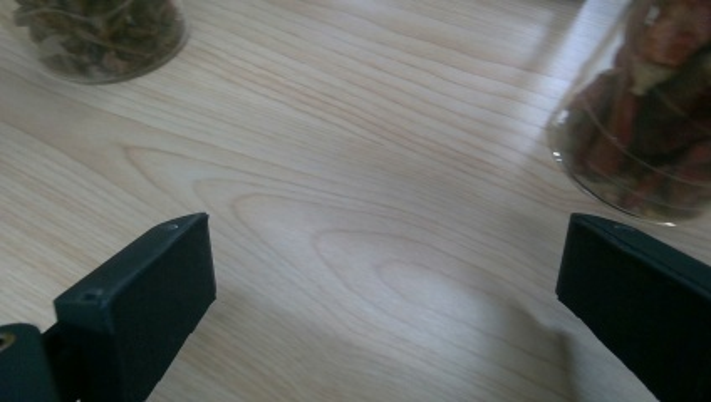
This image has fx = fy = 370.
what is distance of the surface at x=220, y=233 to the camera
Approximately 11.2 cm.
I'm trying to tell which is farther from the camera, the surface at x=193, y=57 or the surface at x=641, y=362.
The surface at x=193, y=57.
Measure the surface at x=641, y=362 to the surface at x=520, y=263, straight line.
Approximately 4.5 cm.
